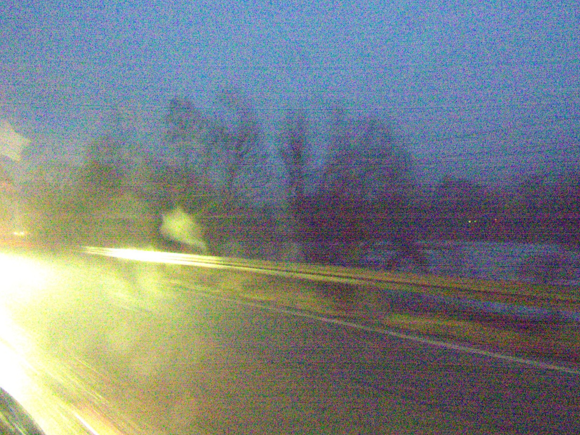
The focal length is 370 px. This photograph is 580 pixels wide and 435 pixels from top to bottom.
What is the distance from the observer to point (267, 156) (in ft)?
139

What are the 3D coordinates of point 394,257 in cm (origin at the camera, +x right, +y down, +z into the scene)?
(1225, 450, 4333)

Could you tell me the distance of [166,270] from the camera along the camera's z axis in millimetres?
13449

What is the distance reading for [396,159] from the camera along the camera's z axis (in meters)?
28.7

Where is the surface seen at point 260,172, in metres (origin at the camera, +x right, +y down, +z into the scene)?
(-3.54, -5.19, 44.93)

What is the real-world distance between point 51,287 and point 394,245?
1375 inches

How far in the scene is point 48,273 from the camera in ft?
42.3

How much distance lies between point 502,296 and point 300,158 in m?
31.0

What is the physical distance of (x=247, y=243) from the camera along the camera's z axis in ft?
241

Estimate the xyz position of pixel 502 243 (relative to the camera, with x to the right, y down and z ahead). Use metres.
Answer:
(11.33, 1.37, 19.48)

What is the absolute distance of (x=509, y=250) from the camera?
65.0 feet

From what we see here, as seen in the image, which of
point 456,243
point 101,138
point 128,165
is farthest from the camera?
point 101,138

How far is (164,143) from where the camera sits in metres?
42.9

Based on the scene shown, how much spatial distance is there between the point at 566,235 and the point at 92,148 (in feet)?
273

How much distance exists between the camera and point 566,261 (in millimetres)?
29883

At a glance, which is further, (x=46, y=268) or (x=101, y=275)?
(x=46, y=268)

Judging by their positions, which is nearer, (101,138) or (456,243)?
(456,243)

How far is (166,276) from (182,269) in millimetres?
477

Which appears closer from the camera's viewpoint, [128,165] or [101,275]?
[101,275]

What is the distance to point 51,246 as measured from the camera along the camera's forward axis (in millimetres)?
18123

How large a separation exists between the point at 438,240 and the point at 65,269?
2811 centimetres

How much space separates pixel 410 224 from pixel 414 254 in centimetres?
1023

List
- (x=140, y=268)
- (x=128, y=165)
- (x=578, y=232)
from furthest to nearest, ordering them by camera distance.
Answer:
1. (x=128, y=165)
2. (x=578, y=232)
3. (x=140, y=268)
